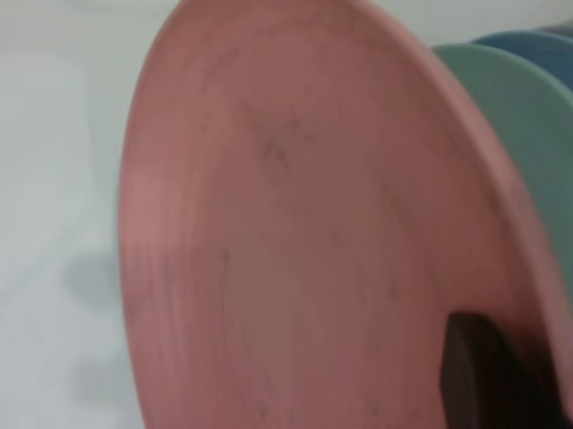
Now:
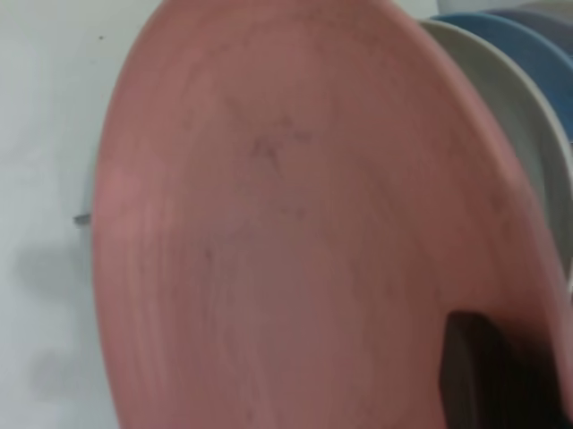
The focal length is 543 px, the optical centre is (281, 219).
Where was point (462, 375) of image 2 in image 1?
on the gripper
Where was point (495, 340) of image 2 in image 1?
on the gripper
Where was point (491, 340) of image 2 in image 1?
on the gripper
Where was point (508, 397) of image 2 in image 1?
on the gripper
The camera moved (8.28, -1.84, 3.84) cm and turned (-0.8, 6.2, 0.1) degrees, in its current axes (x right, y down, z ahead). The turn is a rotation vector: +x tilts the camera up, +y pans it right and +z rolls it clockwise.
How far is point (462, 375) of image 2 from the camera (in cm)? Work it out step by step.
Match in image 1: it moves with the camera, so can't triangulate
Estimated depth ≈ 10.2 cm
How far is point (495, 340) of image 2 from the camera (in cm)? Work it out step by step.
Match in image 1: it moves with the camera, so can't triangulate
Estimated depth ≈ 11.1 cm
